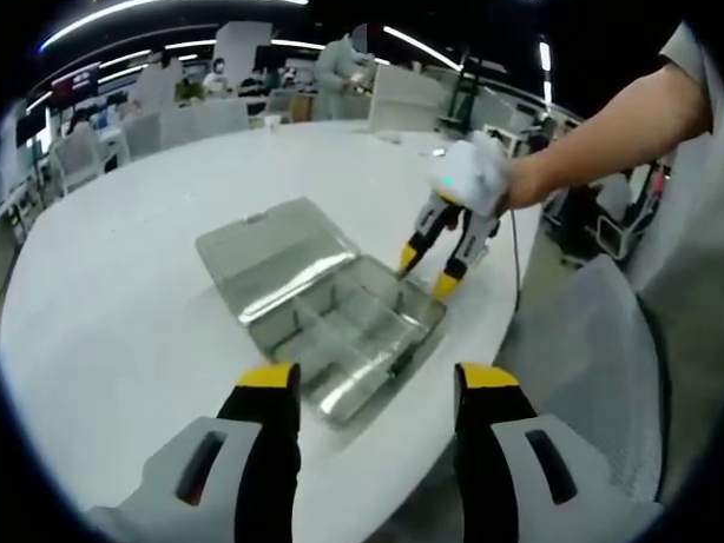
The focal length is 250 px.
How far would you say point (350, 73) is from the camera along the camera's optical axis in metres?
1.19

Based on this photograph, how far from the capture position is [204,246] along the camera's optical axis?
0.23 metres

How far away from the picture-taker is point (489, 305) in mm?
327

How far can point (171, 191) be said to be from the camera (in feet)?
1.47

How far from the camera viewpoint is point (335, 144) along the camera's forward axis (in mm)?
844

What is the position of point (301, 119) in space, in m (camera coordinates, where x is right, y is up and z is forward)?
(-0.819, 1.977, 2.780)

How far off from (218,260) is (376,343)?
0.626 ft

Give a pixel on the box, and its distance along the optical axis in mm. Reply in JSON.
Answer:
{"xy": [343, 328], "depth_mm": 269}

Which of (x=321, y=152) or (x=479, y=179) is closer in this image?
(x=479, y=179)

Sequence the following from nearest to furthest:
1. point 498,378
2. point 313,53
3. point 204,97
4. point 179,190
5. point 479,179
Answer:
1. point 498,378
2. point 479,179
3. point 179,190
4. point 204,97
5. point 313,53

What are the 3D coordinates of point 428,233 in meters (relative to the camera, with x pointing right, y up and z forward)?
(0.082, 0.046, 0.299)

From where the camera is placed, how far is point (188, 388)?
0.591 feet

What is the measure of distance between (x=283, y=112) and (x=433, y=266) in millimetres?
2957

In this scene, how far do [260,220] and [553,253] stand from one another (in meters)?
2.73

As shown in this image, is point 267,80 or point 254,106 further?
point 267,80

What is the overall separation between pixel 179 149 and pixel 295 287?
94.3 centimetres

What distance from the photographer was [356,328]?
27.2 cm

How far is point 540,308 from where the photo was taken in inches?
10.99
